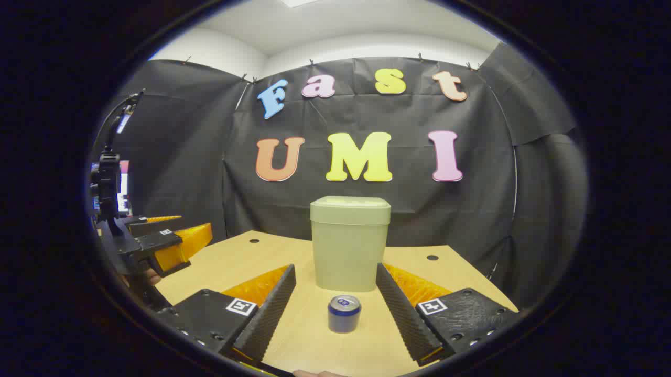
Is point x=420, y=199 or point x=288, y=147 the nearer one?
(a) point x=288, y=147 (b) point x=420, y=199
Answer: (b) point x=420, y=199
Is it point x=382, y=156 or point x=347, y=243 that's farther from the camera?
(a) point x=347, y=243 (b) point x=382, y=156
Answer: (b) point x=382, y=156
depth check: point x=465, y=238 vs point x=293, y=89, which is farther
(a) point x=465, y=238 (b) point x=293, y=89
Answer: (b) point x=293, y=89
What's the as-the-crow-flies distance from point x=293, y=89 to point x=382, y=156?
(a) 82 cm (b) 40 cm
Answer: (a) 82 cm
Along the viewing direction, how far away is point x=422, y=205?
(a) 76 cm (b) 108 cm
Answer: (a) 76 cm
